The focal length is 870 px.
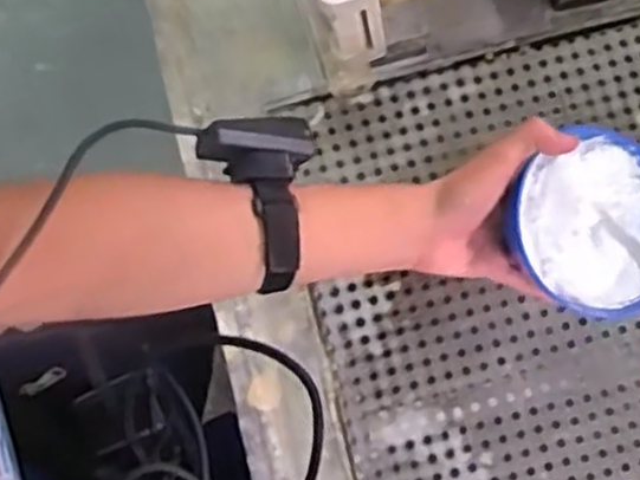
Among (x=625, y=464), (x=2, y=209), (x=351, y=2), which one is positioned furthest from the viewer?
(x=625, y=464)

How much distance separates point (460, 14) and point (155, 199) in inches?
15.85

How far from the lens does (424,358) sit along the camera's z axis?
0.78 m

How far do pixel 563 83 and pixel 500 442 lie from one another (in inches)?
12.95

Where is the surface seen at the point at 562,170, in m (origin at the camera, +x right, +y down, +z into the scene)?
(0.167, -0.047, 0.587)

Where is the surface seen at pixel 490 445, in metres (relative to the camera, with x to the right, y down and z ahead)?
(0.149, 0.177, 0.766)

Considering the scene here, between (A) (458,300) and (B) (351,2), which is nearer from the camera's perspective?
(B) (351,2)

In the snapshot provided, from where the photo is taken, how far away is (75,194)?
1.600ft

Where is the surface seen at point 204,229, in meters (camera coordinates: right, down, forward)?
(-0.066, -0.007, 0.515)

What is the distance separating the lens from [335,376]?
2.569 ft

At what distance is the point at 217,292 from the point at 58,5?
1.28 metres

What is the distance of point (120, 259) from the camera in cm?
49.6

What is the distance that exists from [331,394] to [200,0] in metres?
0.39

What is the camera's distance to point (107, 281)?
0.49 meters

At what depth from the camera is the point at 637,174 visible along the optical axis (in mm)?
594

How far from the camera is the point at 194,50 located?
831mm

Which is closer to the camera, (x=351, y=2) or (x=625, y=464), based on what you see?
(x=351, y=2)

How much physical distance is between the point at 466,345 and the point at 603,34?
0.32 metres

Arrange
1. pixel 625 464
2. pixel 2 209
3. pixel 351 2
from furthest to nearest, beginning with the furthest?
1. pixel 625 464
2. pixel 351 2
3. pixel 2 209

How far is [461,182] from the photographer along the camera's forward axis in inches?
22.23

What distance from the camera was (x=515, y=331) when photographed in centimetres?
77.1

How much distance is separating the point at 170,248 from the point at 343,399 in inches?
12.68

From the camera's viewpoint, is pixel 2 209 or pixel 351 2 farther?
pixel 351 2
